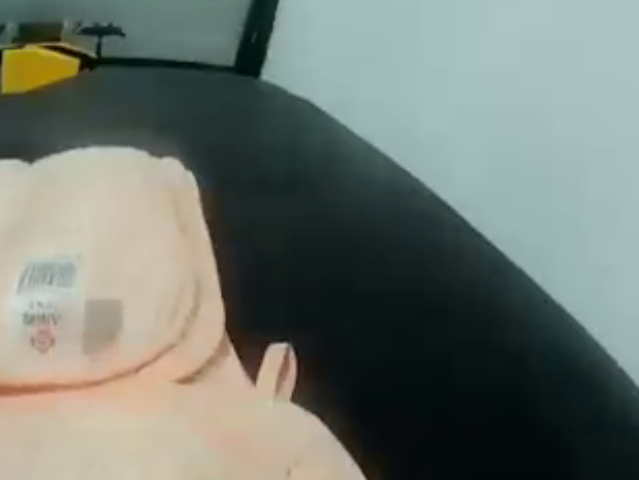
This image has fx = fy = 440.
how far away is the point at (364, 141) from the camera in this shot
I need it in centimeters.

62.5 centimeters.

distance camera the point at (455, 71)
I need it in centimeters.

49.1 centimeters.

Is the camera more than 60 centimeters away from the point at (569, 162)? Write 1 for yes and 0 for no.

0

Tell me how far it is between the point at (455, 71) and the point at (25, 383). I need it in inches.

20.7 inches.

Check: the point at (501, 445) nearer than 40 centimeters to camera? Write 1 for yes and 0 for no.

1

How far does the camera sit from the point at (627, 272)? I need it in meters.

0.328 meters.

